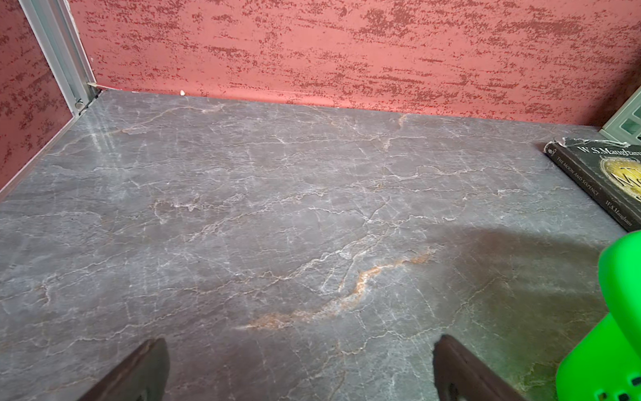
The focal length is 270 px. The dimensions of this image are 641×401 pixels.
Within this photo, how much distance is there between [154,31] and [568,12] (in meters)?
0.57

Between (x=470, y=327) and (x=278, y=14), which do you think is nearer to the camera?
(x=470, y=327)

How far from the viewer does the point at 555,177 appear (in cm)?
37.5

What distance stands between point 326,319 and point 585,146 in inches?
17.07

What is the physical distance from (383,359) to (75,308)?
208 mm

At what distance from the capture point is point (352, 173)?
315 millimetres

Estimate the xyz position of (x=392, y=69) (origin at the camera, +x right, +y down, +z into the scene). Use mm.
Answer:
(107, -188, 425)

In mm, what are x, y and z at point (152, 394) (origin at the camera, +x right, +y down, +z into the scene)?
(-54, 58, 84)

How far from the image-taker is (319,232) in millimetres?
251

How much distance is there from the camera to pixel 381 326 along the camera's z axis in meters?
0.20

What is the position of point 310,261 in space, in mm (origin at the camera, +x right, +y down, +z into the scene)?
(-9, 48, 229)

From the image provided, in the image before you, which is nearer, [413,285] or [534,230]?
[413,285]

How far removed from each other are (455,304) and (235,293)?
17.0cm

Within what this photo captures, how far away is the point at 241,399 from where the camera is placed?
159mm

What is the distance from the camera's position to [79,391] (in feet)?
0.48

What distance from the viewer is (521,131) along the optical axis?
450mm

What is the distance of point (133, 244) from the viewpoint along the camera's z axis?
211 mm

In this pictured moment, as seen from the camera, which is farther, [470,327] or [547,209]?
[547,209]

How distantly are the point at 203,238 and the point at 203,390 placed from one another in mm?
105

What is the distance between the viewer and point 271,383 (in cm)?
16.8

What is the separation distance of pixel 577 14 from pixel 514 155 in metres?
0.20

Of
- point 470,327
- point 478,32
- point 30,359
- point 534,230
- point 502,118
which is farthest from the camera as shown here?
point 502,118

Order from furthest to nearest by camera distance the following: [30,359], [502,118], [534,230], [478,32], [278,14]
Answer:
[502,118]
[478,32]
[278,14]
[534,230]
[30,359]
